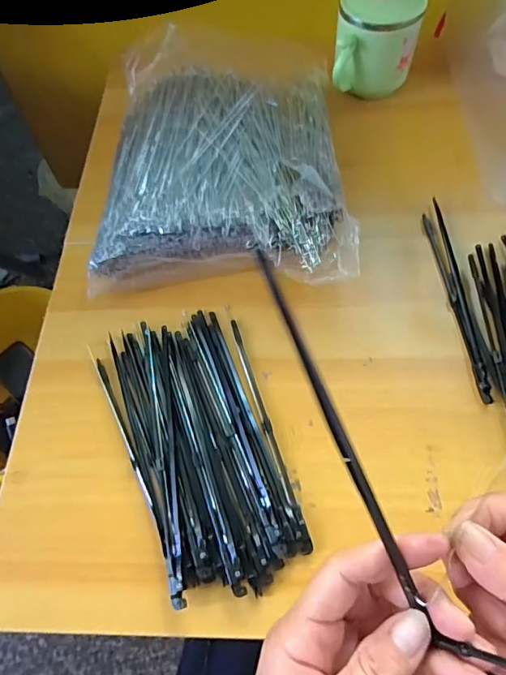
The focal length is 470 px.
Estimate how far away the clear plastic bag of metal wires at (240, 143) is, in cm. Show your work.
Edges: (91, 250), (360, 250)
Actual size ≈ 24.3 cm
Apparent size = 360 - 91 = 269 px
Depth = focal length * actual size / apparent size = 470 * 24.3 / 269 = 42.5 cm
